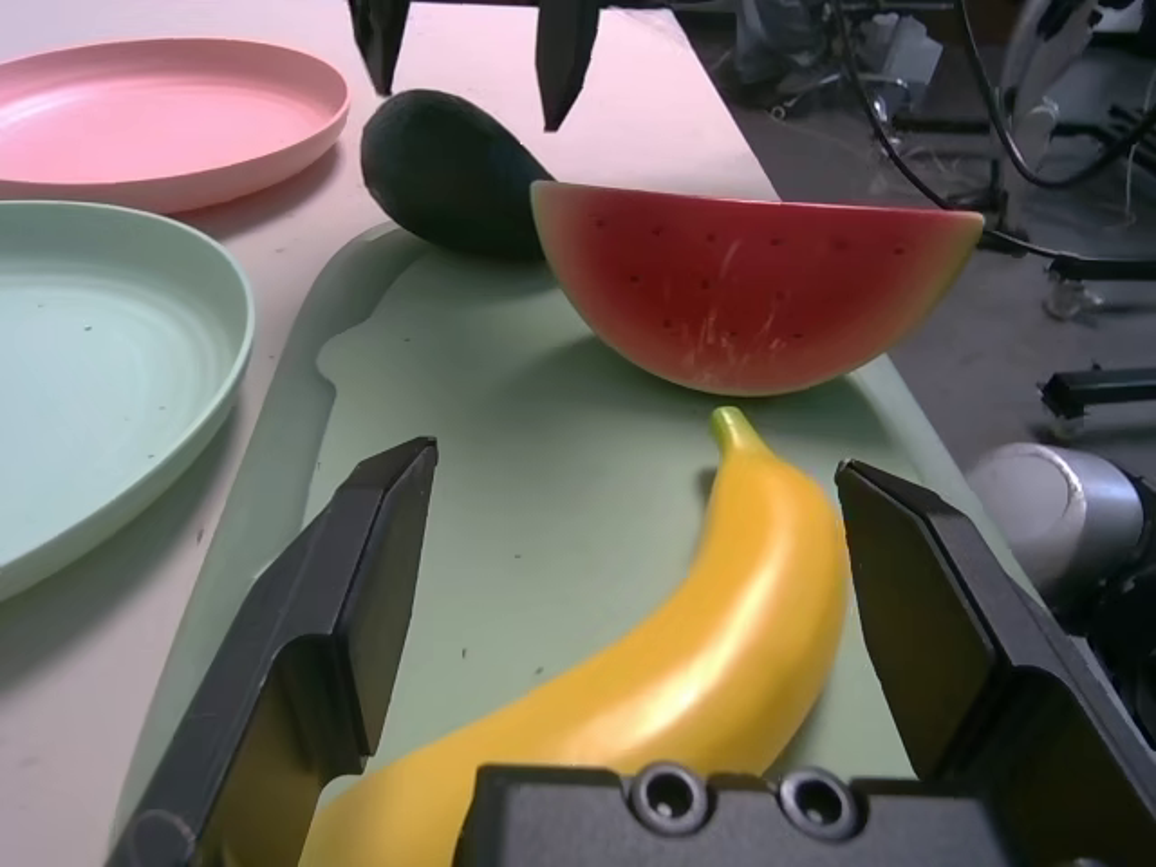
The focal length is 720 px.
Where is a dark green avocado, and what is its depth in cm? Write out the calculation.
Location: (447, 170)
Opposite edges: (444, 246), (464, 100)
Size in the image = √((464 − 444)² + (246 − 100)²) = 147 px
Physical size ≈ 5.7 cm
Distance = focal length × physical size ÷ size in the image = 720 × 5.7 ÷ 147 = 27.9 cm
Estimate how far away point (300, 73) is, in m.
0.404
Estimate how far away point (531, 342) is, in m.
0.268
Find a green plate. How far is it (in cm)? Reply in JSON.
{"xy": [127, 307], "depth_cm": 26.0}
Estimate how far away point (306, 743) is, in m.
0.082
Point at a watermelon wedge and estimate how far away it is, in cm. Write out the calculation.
Location: (728, 297)
Opposite edges: (561, 282), (928, 309)
Size in the image = √((928 − 561)² + (309 − 282)²) = 368 px
Physical size ≈ 11.4 cm
Distance = focal length × physical size ÷ size in the image = 720 × 11.4 ÷ 368 = 22.3 cm
